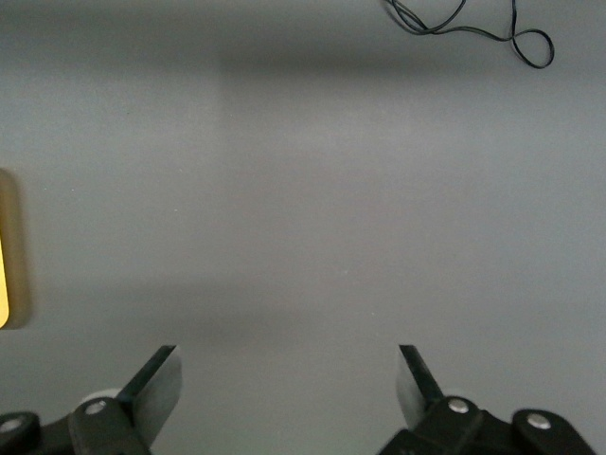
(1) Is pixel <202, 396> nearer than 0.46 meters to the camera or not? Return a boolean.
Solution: false
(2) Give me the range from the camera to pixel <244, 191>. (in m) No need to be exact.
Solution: Roughly 0.58 meters from the viewpoint.
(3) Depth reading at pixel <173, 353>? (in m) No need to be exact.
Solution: I'd say 0.15 meters.
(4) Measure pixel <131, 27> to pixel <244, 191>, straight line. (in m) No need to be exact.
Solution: The distance is about 0.30 meters.
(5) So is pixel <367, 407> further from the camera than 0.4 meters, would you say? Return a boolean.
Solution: true
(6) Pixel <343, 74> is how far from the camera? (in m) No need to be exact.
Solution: The camera is 0.56 meters from pixel <343, 74>.
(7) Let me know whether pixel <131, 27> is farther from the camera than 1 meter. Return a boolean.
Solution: false
